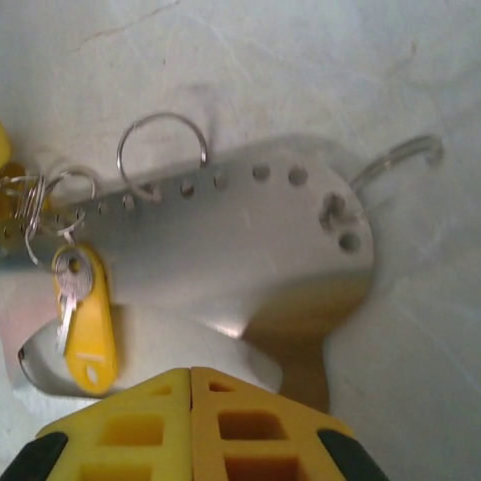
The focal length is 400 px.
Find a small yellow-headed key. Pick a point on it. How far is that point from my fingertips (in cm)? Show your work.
Where the fingertips would meet: pixel (191, 390), depth ≈ 9.3 cm
Small yellow-headed key: pixel (85, 333), depth ≈ 12.7 cm
Forward = object depth - fingertip depth = 12.7 - 9.3 = 3.4 cm
Right of the fingertips ≈ -3.3 cm
Down from the fingertips ≈ -0.6 cm
Distance = √(forward² + right² + down²) = √(3.4² + (-3.3)² + (-0.6)²) = 4.8 cm
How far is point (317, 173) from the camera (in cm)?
8.9
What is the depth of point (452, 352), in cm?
7.6
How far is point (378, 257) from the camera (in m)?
0.08
